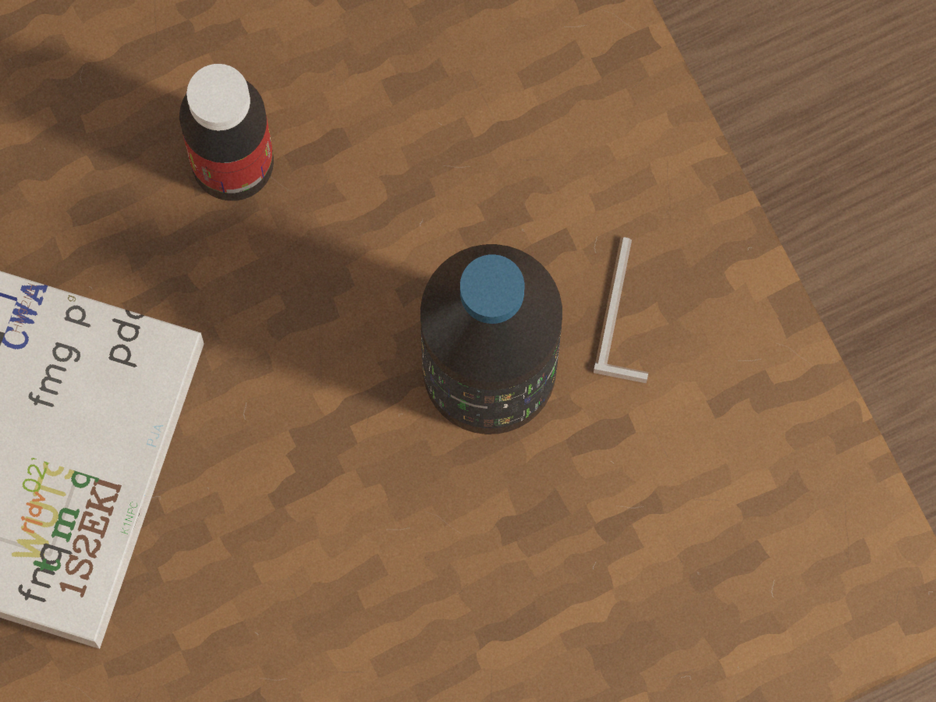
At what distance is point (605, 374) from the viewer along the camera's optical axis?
1.838 metres

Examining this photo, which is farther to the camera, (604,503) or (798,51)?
(798,51)

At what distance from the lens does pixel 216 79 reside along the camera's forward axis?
175.5 cm

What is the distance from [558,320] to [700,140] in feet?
0.629

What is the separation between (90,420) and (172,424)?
42 mm

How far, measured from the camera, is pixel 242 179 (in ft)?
5.999

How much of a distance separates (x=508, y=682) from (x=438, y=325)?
20.3 cm

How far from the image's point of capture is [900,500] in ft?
5.992

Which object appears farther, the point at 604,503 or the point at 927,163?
the point at 927,163

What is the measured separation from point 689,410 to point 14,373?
0.343m

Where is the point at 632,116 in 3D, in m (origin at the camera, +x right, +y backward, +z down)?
(0.086, -1.873, -0.122)

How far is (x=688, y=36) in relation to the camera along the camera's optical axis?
2.876m

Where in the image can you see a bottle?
(226, 133)

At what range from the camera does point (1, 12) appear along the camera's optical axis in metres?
1.886

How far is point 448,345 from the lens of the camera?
1712 millimetres

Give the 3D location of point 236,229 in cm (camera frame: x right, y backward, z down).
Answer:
(-11.9, -185.9, -6.3)

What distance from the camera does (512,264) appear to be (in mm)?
1678
